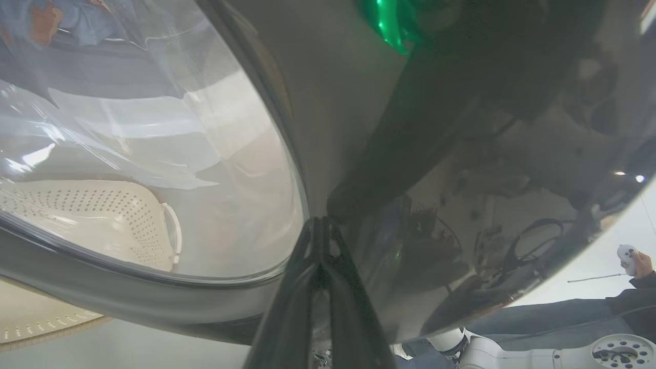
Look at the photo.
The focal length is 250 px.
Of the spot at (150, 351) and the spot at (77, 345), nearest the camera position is the spot at (77, 345).
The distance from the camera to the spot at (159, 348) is 459mm.
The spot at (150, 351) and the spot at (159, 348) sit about 16mm from each other.
